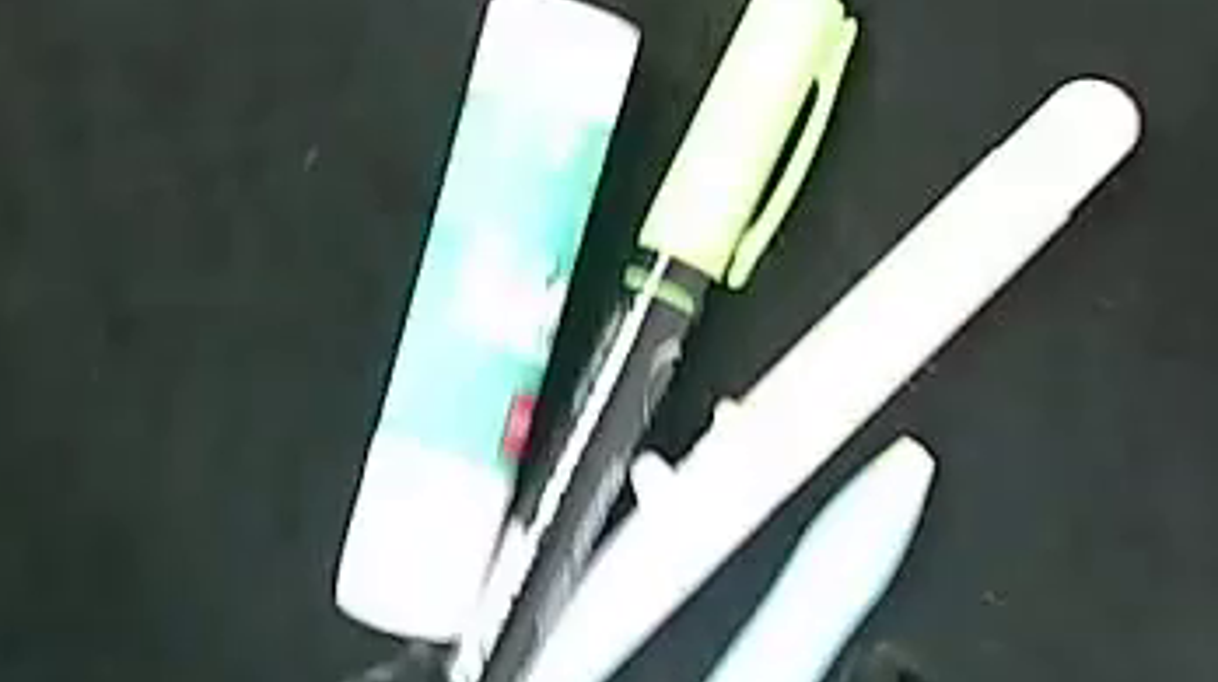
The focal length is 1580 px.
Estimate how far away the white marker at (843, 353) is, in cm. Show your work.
Real span ≈ 10.6 cm
Edges: (536, 658), (1115, 84)
Apparent span = sqrt((1115 - 536)^2 + (658 - 84)^2) = 815 px
Depth = focal length * real span / apparent span = 1580 * 10.6 / 815 = 20.5 cm
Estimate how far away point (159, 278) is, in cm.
22.1
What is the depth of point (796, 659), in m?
0.22
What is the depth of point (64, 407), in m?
0.23
